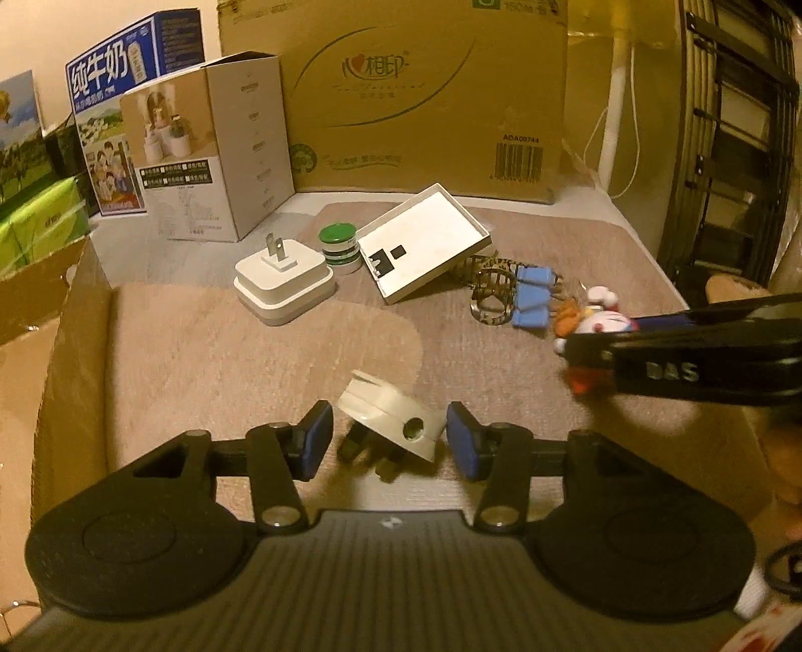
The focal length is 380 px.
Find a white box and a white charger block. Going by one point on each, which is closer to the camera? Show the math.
White box: pixel (427, 234), depth ≈ 28.7 cm
White charger block: pixel (279, 291), depth ≈ 24.1 cm
Comparison: 24.1 < 28.7
Closer: white charger block
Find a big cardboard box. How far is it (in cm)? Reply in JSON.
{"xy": [407, 96], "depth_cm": 34.8}
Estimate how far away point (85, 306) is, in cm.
20.7
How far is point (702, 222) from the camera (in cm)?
69.9
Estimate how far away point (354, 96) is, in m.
0.357
